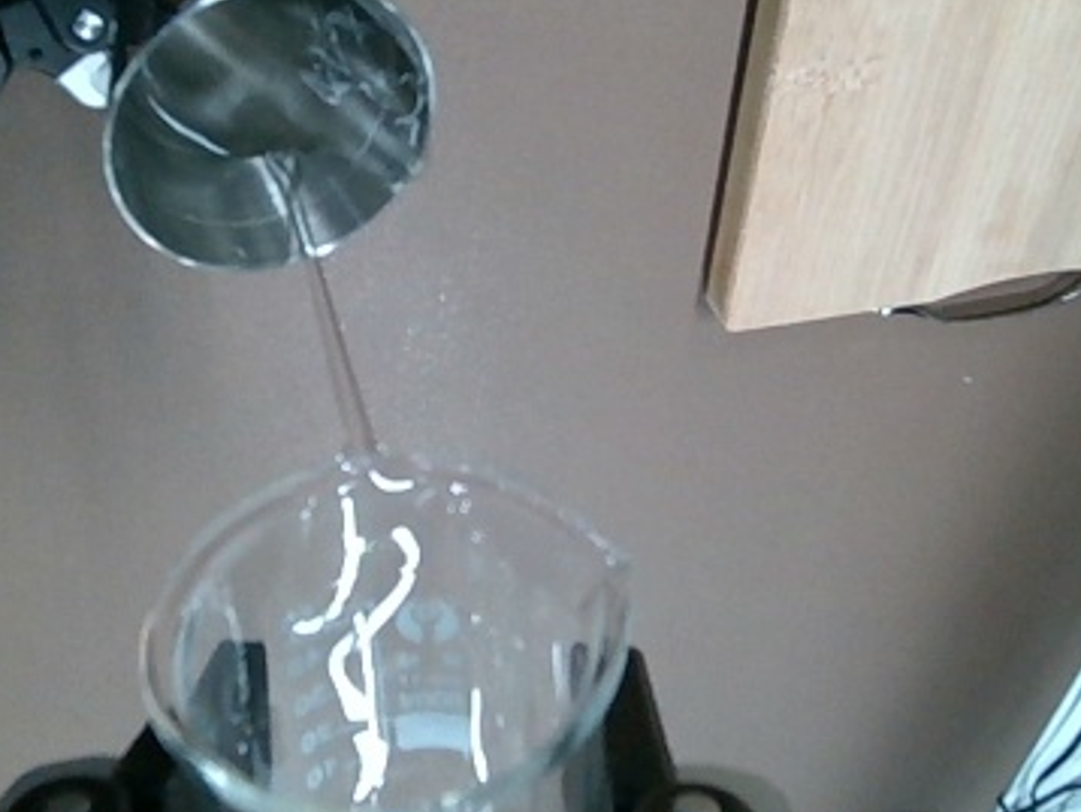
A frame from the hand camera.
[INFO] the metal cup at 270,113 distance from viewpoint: 0.18 m.
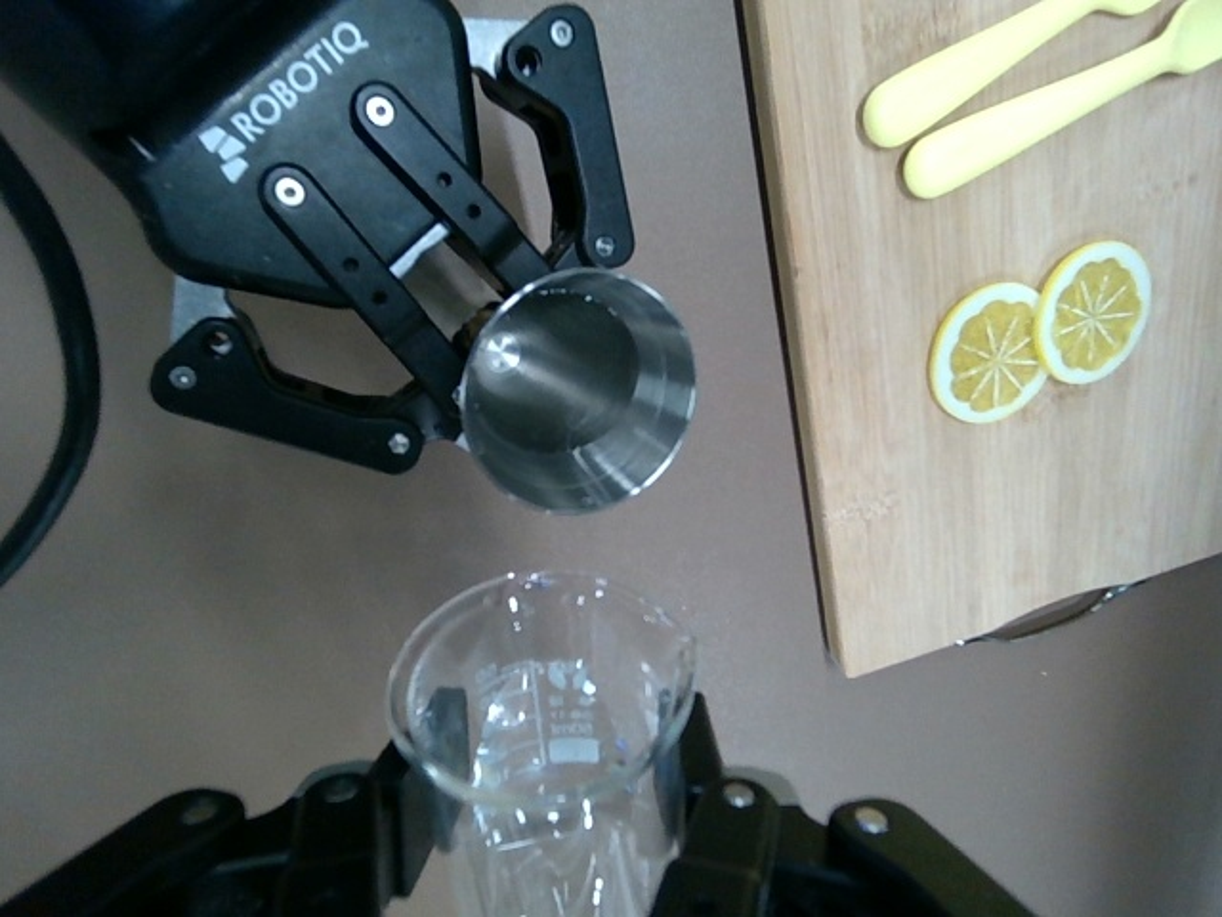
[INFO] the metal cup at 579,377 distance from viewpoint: 0.16 m.
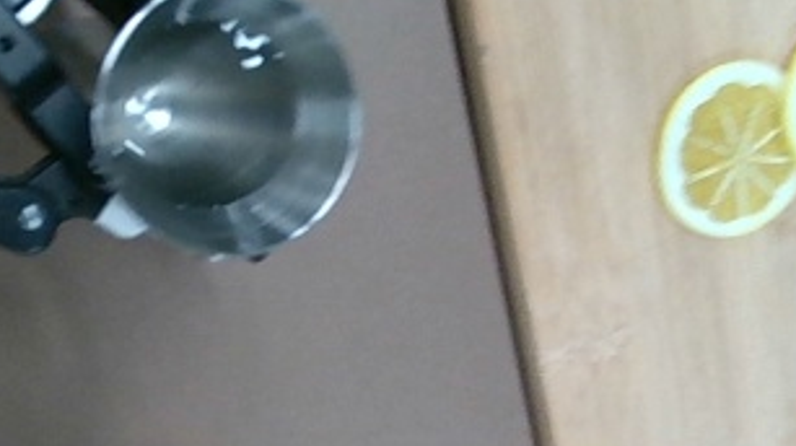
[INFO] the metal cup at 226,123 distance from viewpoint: 0.19 m.
